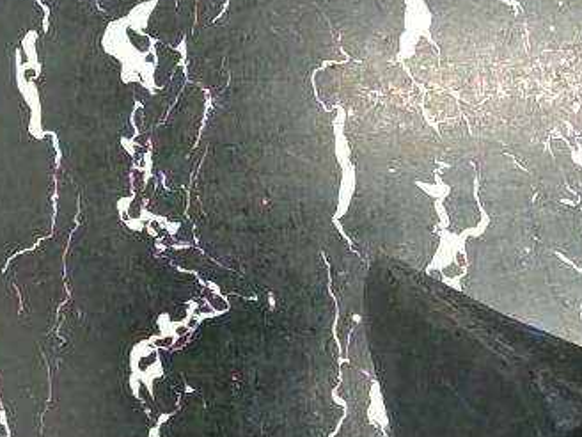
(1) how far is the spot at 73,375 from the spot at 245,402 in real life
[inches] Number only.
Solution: 3.3
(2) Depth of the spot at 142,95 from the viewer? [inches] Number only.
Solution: 13.7
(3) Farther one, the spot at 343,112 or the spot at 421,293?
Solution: spot at 343,112
